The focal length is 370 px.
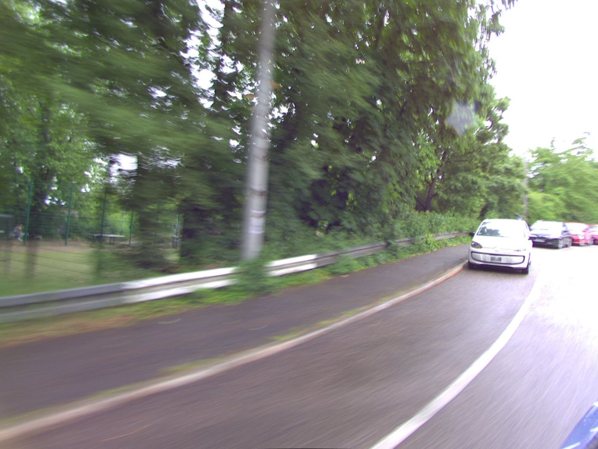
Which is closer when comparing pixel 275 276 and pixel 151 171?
pixel 151 171

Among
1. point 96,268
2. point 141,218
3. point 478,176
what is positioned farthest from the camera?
point 478,176

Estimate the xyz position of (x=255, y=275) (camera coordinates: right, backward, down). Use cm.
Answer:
(-79, -674, 88)

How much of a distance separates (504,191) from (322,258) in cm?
2171

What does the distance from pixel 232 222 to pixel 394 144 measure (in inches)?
209

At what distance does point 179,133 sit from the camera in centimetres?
641

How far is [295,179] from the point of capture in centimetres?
976

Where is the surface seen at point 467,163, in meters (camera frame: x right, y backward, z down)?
(10.79, -23.48, -3.74)

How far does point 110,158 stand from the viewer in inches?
276

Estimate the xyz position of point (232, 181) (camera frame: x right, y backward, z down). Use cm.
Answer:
(-144, -806, -90)

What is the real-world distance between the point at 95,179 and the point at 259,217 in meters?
3.41

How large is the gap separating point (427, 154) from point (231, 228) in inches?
555

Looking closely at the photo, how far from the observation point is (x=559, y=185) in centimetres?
3138

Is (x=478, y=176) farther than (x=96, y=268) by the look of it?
Yes

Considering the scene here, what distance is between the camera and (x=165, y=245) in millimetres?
7496

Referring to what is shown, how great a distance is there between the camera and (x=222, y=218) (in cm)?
998

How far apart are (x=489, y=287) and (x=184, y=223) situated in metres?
6.89

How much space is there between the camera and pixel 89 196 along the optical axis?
7431 mm

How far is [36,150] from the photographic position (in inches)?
392

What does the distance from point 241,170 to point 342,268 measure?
3.26m

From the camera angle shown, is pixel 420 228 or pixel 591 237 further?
pixel 591 237

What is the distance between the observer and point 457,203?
21.7m

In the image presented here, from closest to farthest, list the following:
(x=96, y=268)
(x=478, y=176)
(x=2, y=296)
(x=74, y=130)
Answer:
(x=2, y=296), (x=74, y=130), (x=96, y=268), (x=478, y=176)
